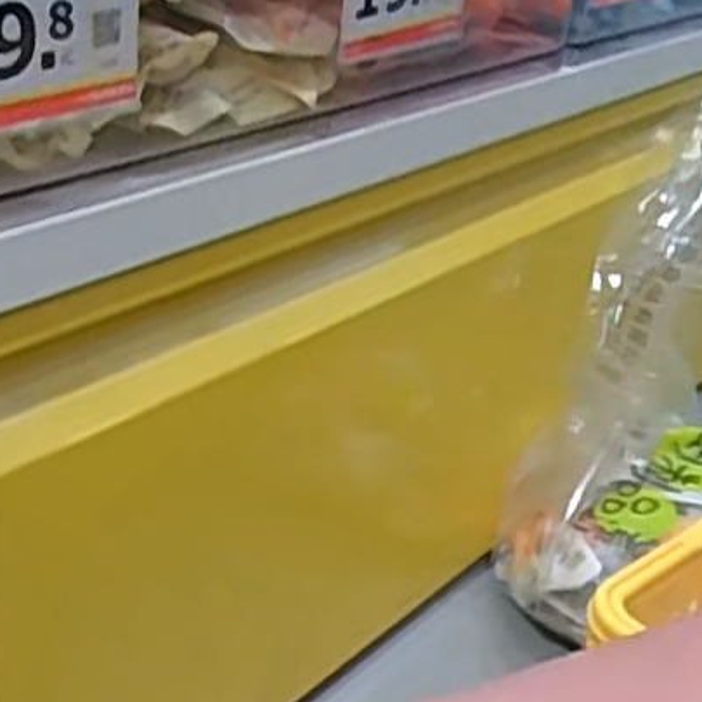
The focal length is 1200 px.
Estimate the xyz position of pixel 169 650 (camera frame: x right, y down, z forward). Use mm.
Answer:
(-126, 209, 834)

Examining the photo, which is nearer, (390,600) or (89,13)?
(89,13)

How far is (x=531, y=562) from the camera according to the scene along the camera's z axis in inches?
32.00

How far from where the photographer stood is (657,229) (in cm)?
82.9

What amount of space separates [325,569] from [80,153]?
0.478 m

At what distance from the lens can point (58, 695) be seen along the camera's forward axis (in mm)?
801

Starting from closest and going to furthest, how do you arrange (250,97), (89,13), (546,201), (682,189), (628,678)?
(628,678) < (89,13) < (250,97) < (546,201) < (682,189)

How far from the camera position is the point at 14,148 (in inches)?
16.89

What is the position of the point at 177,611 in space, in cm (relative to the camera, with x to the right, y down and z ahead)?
(-12.0, 18.1, 83.4)

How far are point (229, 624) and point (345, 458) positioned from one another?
0.143 metres

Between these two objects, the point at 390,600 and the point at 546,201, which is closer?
the point at 546,201

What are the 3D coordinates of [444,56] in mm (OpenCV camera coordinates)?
(47, -146, 600)

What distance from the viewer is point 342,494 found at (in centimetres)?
85.7

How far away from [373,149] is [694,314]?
350mm

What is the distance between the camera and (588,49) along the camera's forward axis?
2.392 ft

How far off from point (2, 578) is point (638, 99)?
52.5 centimetres

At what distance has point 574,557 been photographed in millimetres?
781

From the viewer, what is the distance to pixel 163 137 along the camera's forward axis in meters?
0.482

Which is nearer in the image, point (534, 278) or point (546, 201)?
point (546, 201)

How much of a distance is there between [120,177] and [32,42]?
7.8 cm

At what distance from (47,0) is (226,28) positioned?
0.131 meters

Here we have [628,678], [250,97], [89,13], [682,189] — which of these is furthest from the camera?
[682,189]

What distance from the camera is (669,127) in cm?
84.4
